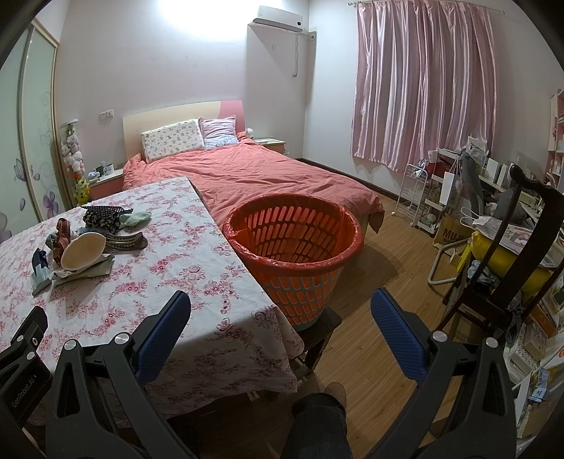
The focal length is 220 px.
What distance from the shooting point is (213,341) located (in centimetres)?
21.7

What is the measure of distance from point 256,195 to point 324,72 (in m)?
2.57

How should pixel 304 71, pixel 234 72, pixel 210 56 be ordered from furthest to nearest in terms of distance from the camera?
pixel 304 71 > pixel 234 72 > pixel 210 56

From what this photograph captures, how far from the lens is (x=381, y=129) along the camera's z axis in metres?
2.18

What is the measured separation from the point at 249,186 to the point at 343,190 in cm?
55.8

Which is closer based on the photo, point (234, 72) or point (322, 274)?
point (322, 274)

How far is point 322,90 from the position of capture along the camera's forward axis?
2670 mm

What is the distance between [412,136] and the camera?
6.162 feet

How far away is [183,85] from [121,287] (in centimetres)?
256.8

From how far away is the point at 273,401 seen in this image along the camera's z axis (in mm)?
682

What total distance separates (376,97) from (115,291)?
275.3cm

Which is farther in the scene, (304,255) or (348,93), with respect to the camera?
(348,93)

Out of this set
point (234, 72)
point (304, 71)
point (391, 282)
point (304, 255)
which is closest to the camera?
point (304, 255)

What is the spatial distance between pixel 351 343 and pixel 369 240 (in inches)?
36.58

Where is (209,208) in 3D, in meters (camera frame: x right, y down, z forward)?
(-0.343, -0.103, 1.004)

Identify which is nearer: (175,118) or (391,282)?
(391,282)

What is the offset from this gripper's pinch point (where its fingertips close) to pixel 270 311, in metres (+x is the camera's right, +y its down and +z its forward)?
(-0.014, 0.062, 0.122)

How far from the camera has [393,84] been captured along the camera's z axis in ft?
5.86

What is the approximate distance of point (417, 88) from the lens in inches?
63.53

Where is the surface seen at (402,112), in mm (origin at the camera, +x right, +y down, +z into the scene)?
(1290, -1249, 1824)

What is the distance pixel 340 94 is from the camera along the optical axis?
2471 millimetres

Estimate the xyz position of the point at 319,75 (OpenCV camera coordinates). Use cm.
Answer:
(55.0, -226.4, 259.7)

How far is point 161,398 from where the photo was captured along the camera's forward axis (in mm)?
211

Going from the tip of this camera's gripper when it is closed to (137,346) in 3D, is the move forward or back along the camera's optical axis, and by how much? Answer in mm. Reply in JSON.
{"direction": "back", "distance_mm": 70}

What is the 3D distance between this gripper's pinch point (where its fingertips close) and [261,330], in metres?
0.15

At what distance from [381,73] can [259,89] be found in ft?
5.18

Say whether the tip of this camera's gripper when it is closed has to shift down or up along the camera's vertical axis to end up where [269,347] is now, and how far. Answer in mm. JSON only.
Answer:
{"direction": "down", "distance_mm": 121}
